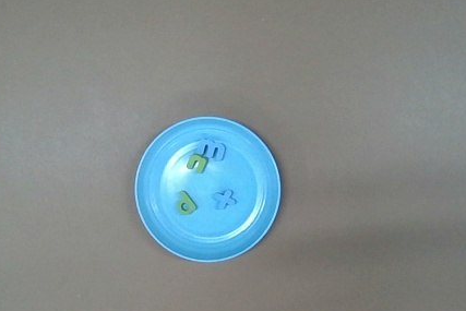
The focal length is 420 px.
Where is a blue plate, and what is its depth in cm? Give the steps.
Position in the image: (247, 232)
Opposite edges: (142, 222), (273, 156)
Size in pixels = √((273 − 142)² + (222 − 156)²) = 147 px
Actual size ≈ 20.2 cm
Distance from the camera = focal length × actual size / size in pixels = 420 × 20.2 / 147 = 57.7 cm
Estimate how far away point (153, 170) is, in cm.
59.2
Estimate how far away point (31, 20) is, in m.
0.585
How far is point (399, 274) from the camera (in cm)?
61.2
